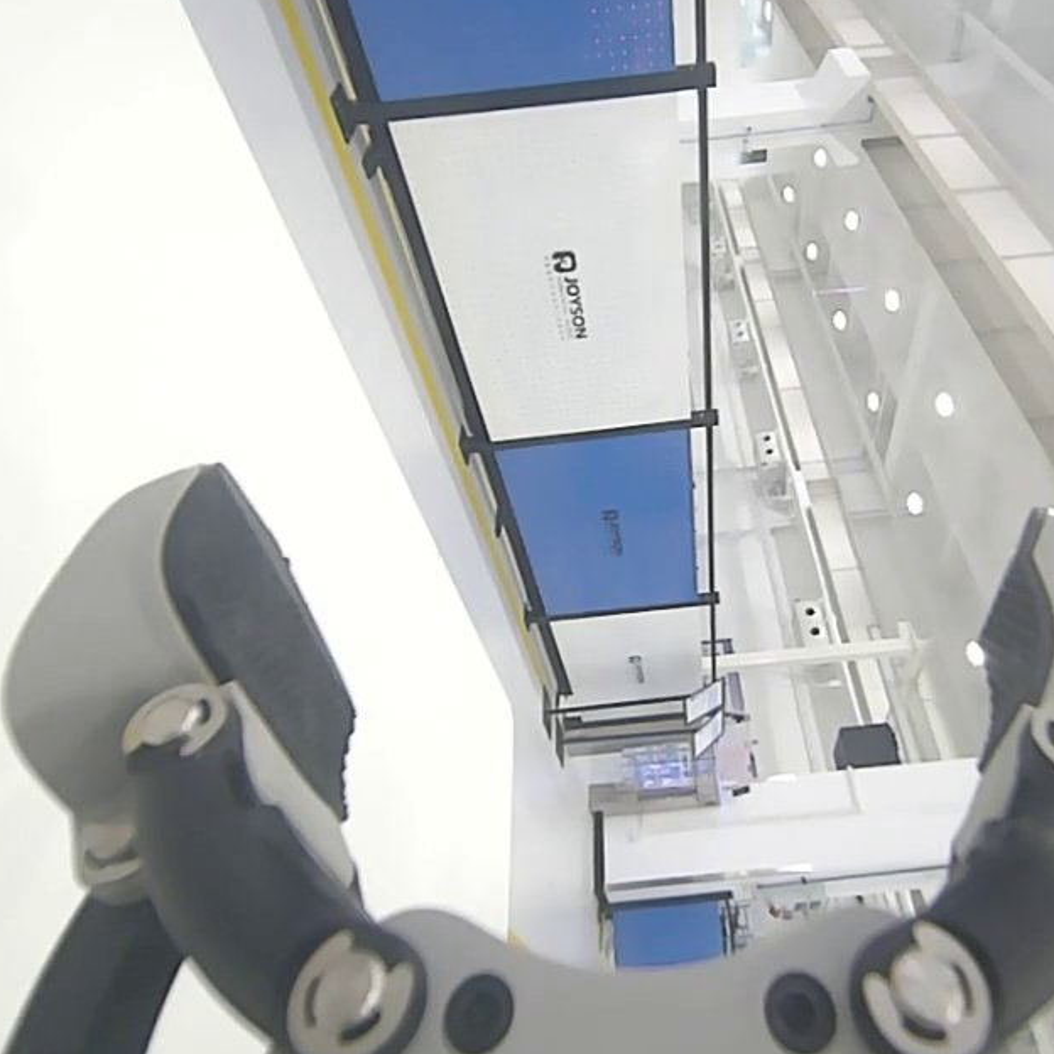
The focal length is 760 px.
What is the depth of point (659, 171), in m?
2.266
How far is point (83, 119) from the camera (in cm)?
31.1
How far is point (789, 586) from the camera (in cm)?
594.2
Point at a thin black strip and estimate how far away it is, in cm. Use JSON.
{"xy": [678, 78], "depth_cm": 197.4}
